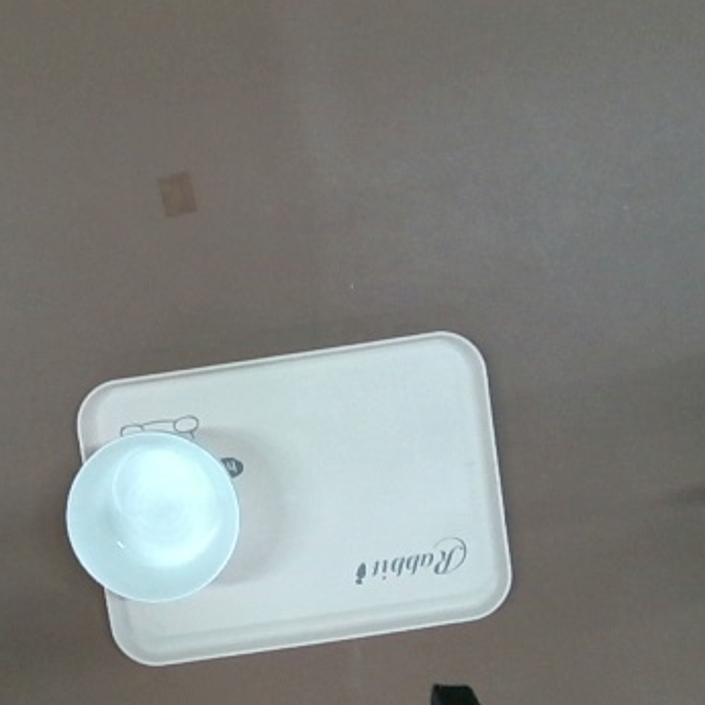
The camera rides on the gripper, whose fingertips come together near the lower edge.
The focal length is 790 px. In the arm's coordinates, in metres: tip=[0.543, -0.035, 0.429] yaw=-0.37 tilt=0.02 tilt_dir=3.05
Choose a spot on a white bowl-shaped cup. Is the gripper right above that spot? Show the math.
White bowl-shaped cup: at (150, 505)
Spot straight below the gripper: (250, 431)
Error right in the image: about -0.074 m
Error up in the image: about -0.051 m
Image right, in the arm's axes = (cos(yaw), sin(yaw)) = (cos(-0.37), sin(-0.37)) = (0.932, -0.362)
Image up, in the arm's axes = (-sin(yaw), cos(yaw)) = (0.362, 0.932)
Move = error right * image right + error up * image up = -0.074 * (0.932, -0.362) + (-0.051) * (0.362, 0.932) = (-0.087, -0.021) m
Target = tip + move = (0.543, -0.035) + (-0.087, -0.021) = (0.456, -0.056) m
Length of the move = sqrt((-0.087)^2 + (-0.021)^2) = 0.089 m
Lined up (within 0.02 m)? 0.089 >= 0.02, so no
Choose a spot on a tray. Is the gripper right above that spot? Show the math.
Tray: at (358, 450)
Spot straight below the gripper: (250, 431)
Error right in the image: about 0.081 m
Error up in the image: about -0.016 m
Image right, in the arm's axes = (cos(yaw), sin(yaw)) = (cos(-0.37), sin(-0.37)) = (0.932, -0.362)
Image up, in the arm's axes = (-sin(yaw), cos(yaw)) = (0.362, 0.932)
Move = error right * image right + error up * image up = 0.081 * (0.932, -0.362) + (-0.016) * (0.362, 0.932) = (0.070, -0.044) m
Target = tip + move = (0.543, -0.035) + (0.070, -0.044) = (0.613, -0.079) m
Length of the move = sqrt(0.070^2 + (-0.044)^2) = 0.083 m
Lined up (within 0.02 m)? 0.083 >= 0.02, so no
